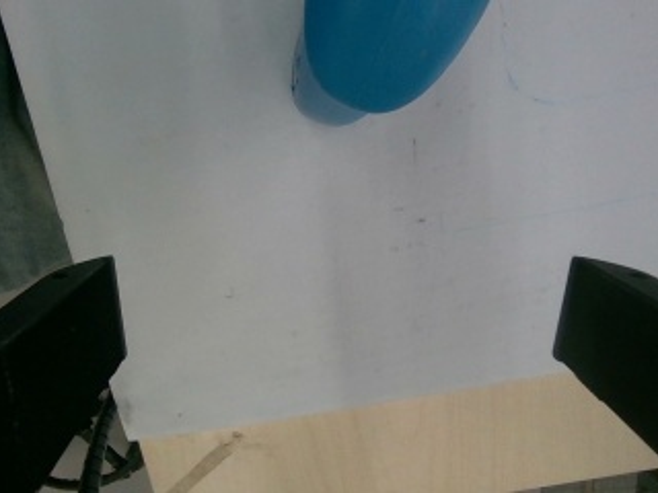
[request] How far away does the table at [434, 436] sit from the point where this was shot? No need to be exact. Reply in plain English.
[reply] In camera coordinates, the table at [434, 436] has a depth of 0.37 meters.
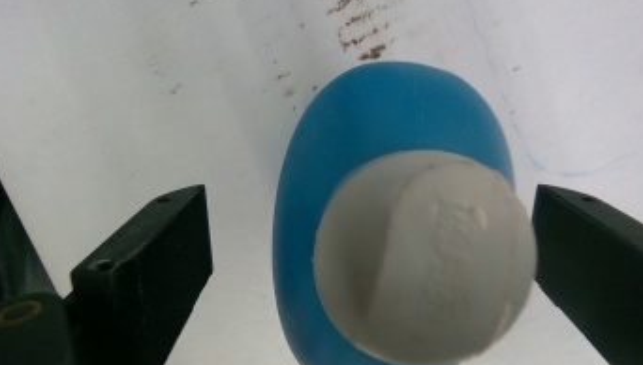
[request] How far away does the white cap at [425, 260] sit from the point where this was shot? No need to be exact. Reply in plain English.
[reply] In camera coordinates, the white cap at [425, 260] has a depth of 0.05 meters.
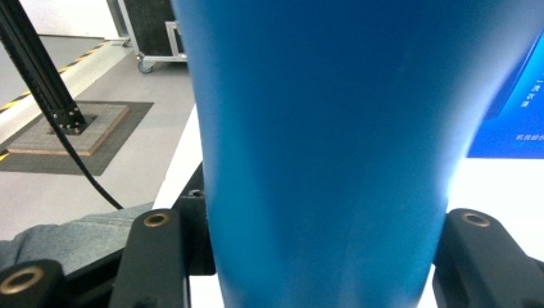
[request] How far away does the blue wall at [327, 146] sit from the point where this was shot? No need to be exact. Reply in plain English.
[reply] In camera coordinates, the blue wall at [327, 146] has a depth of 0.05 meters.
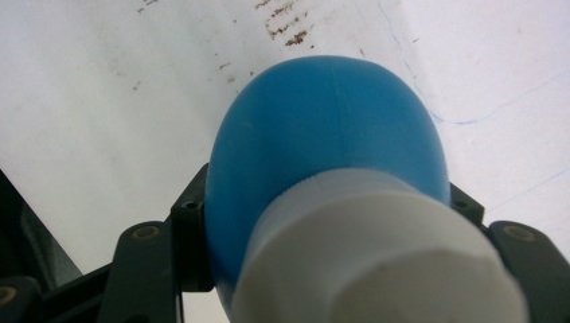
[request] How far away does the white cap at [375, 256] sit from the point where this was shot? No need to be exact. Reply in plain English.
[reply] In camera coordinates, the white cap at [375, 256] has a depth of 0.05 meters.
